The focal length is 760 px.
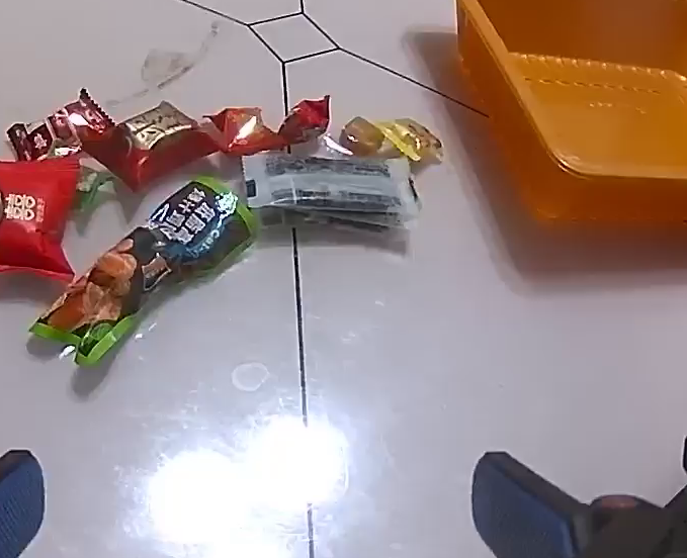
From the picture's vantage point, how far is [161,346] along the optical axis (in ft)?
1.079

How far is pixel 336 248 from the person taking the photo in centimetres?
38.4

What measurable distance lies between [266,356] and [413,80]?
23.5 cm

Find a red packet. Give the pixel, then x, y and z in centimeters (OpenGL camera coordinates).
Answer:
(28,230), at (-14.0, 2.2, -31.6)

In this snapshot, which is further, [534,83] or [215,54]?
[534,83]

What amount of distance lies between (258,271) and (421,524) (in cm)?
14.3

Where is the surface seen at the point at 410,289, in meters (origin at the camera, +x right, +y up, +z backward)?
(0.034, -0.005, -0.378)

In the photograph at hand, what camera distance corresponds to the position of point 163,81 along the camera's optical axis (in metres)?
0.433

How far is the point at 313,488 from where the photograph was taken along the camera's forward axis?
0.305 m

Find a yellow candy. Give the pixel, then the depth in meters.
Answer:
(396,137), 0.411 meters

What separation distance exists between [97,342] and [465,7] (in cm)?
29.0

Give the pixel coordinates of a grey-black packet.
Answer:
[335, 192]

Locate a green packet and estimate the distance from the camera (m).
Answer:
[152,269], 0.323 m

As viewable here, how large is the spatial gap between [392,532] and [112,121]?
0.249 meters

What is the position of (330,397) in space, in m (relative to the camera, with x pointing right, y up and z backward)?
(-0.005, -0.052, -0.332)

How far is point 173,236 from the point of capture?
0.338 m

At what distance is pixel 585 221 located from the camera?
431 mm

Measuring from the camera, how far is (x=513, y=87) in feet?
1.272

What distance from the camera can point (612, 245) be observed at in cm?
43.3

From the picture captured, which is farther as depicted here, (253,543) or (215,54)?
(215,54)

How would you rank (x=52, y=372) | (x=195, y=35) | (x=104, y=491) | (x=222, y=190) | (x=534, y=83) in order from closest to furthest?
(x=104, y=491)
(x=52, y=372)
(x=222, y=190)
(x=195, y=35)
(x=534, y=83)
